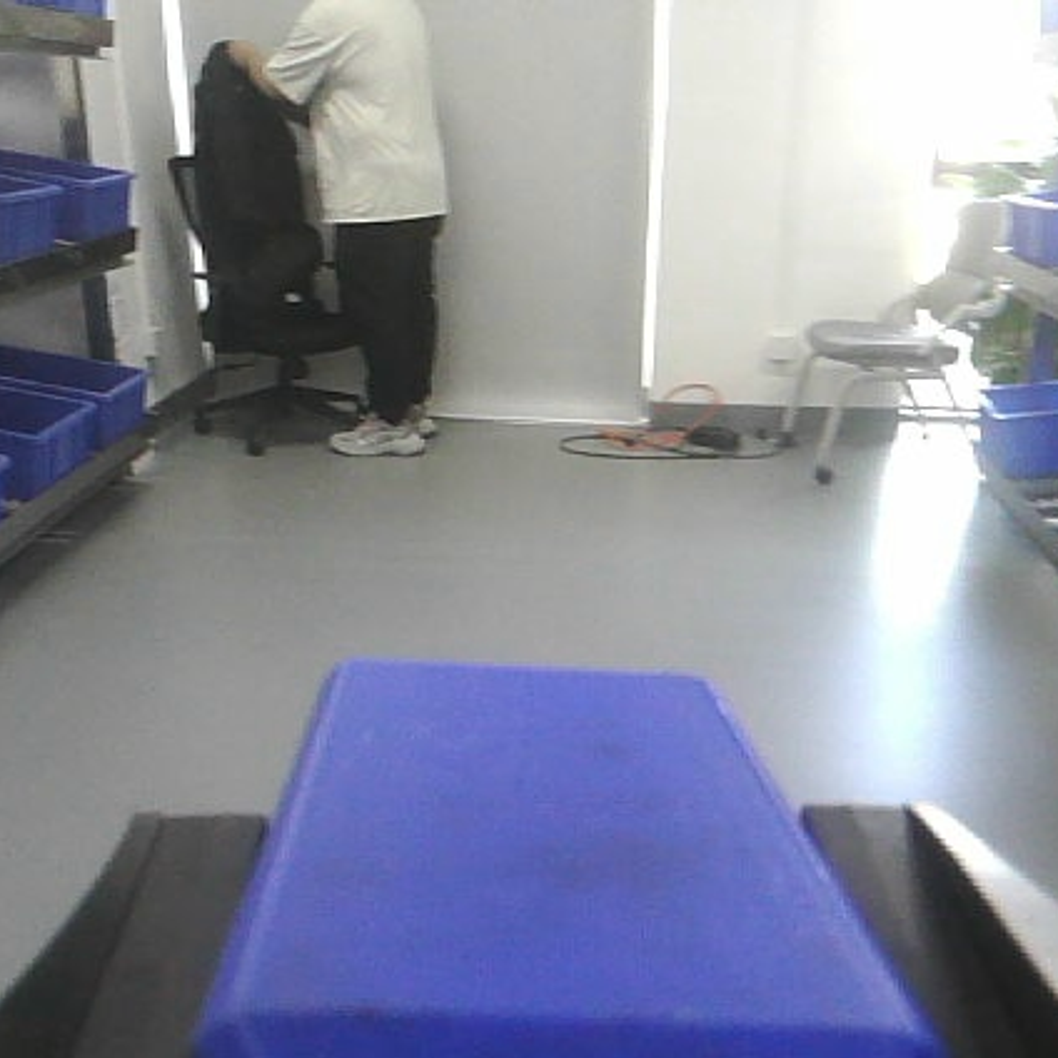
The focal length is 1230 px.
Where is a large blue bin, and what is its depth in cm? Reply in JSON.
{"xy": [547, 954], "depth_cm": 7.7}
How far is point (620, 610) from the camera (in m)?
2.790
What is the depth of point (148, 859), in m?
0.098
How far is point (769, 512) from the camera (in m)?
3.462
